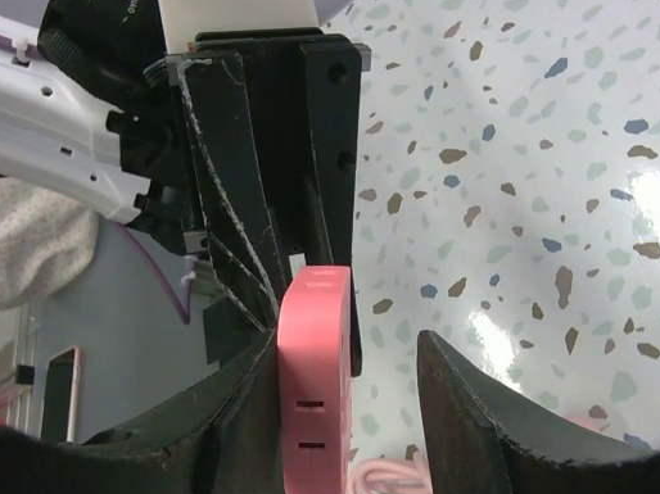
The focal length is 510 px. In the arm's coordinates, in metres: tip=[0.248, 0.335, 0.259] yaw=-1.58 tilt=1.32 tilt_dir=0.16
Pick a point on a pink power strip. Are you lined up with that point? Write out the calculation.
Pink power strip: at (315, 312)
Spot straight below the gripper: (350, 341)
Error right in the picture ≈ 0.004 m
Error up in the picture ≈ 0.002 m
Picture right, in the arm's axes = (cos(yaw), sin(yaw)) = (cos(-1.58), sin(-1.58)) = (-0.009, -1.000)
Picture up, in the arm's axes = (-sin(yaw), cos(yaw)) = (1.000, -0.009)
Move = error right * picture right + error up * picture up = 0.004 * (-0.009, -1.000) + 0.002 * (1.000, -0.009) = (0.002, -0.004) m
New position = tip + move = (0.248, 0.335) + (0.002, -0.004) = (0.250, 0.331) m
Length of the move = sqrt(0.002^2 + (-0.004)^2) = 0.004 m
Lined up (within 0.02 m)? 0.004 < 0.02, so yes
